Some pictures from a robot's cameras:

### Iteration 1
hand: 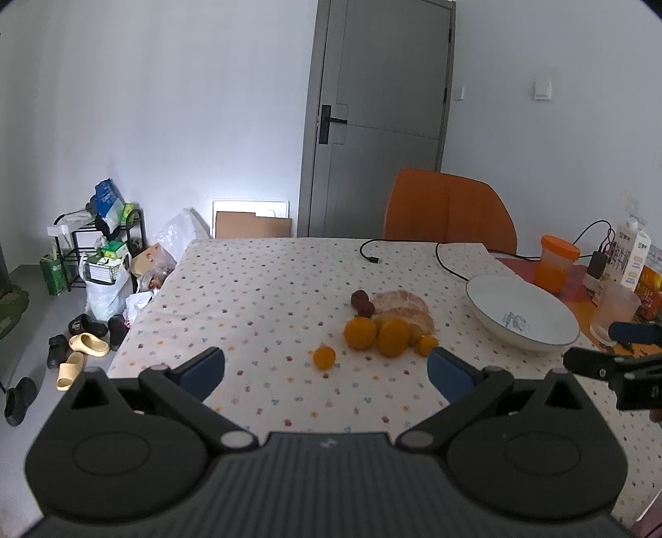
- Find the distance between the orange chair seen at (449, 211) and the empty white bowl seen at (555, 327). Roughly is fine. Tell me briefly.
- That's roughly 60 centimeters.
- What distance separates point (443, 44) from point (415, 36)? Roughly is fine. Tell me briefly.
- Around 20 centimeters.
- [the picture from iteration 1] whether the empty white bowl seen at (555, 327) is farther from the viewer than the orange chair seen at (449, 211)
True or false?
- False.
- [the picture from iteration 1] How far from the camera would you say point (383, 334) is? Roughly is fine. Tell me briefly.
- Approximately 34 centimeters.

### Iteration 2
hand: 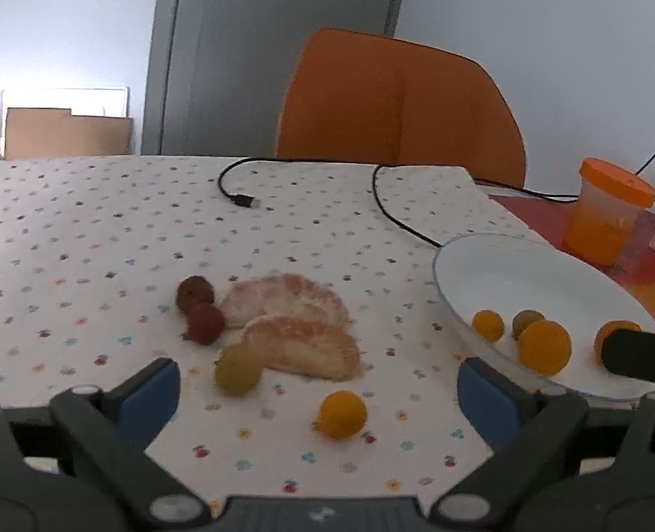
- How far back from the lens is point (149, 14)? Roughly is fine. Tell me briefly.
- 140 centimeters or so.
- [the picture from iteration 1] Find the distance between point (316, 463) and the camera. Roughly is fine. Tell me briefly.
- Estimated at 5 centimeters.
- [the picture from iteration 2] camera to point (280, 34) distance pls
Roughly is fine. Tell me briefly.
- It's roughly 159 centimeters from the lens.
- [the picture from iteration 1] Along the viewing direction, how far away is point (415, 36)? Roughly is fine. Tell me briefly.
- 142 centimeters or so.
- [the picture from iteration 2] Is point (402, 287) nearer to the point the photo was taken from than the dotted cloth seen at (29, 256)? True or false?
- False.
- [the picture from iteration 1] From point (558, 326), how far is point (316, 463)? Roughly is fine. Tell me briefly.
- The distance is about 50 centimeters.
